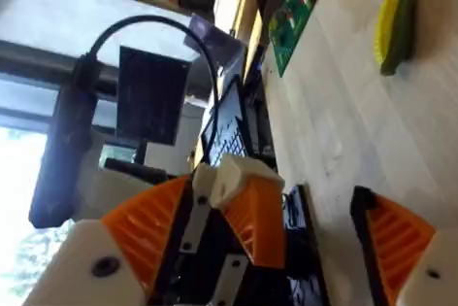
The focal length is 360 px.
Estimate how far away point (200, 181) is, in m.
0.266
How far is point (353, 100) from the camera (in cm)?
43.2
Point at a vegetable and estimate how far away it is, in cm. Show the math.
Pixel: (393, 34)
Edges: (374, 36), (413, 38)
Size in pixels = sqrt((413 - 374)^2 + (38 - 36)^2) = 39 px
True size ≈ 3.7 cm
Distance = focal length * true size / size in pixels = 360 * 3.7 / 39 = 34.2 cm
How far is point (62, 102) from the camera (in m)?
0.291
